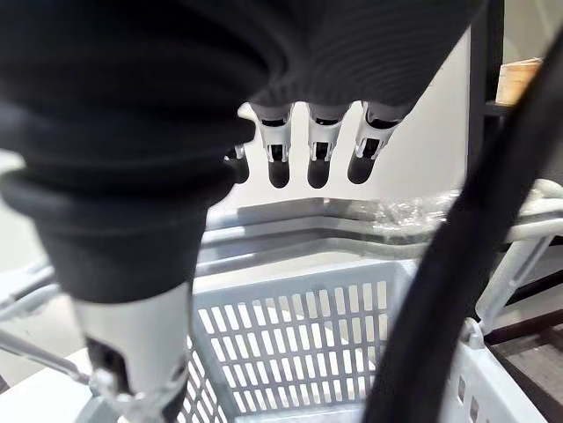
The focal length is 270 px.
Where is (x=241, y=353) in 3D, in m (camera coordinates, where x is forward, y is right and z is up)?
(0.298, -0.037, -0.148)

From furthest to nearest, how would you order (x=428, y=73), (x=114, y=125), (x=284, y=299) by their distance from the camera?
(x=284, y=299) → (x=428, y=73) → (x=114, y=125)

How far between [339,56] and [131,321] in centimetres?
8.2

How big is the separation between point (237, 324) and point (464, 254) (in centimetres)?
25.7

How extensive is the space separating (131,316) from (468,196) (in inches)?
3.40

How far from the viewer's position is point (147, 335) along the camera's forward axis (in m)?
0.07

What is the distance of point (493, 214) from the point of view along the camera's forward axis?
61 millimetres

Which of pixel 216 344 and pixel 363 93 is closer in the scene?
pixel 363 93

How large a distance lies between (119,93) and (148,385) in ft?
0.24

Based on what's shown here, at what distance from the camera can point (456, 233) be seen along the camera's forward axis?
6.4cm

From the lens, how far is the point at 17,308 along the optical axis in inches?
5.03

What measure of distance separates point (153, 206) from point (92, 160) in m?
0.01

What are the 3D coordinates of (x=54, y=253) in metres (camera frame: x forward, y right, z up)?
(0.056, -0.047, -0.007)

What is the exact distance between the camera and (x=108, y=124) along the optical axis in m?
0.05

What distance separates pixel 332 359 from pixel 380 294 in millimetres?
96

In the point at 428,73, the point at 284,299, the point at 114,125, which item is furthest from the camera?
the point at 284,299

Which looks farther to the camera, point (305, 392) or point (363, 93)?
point (305, 392)

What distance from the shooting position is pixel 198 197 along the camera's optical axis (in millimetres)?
61

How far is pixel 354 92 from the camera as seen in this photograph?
0.257 ft

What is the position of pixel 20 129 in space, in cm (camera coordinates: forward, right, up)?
(4.6, -4.4, 1.6)

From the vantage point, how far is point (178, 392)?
0.277 feet

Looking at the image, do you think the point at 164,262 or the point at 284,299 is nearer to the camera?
the point at 164,262

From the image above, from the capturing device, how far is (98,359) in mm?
69
